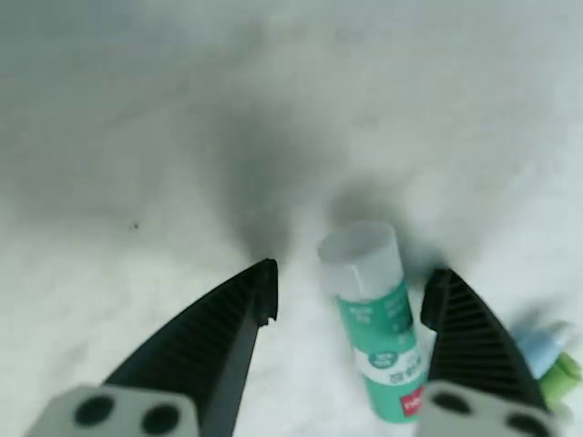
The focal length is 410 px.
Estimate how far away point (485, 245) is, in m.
0.125
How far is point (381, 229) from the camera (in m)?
0.119
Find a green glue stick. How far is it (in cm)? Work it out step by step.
Pixel: (359, 254)
Endpoints: (346, 330), (410, 316)
Size in the image = sqrt((410 - 346)^2 + (330 - 316)^2) = 66 px
Physical size ≈ 2.0 cm
Distance from the camera = focal length * physical size / size in the image = 410 * 2.0 / 66 = 12.4 cm
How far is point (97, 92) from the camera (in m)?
0.111
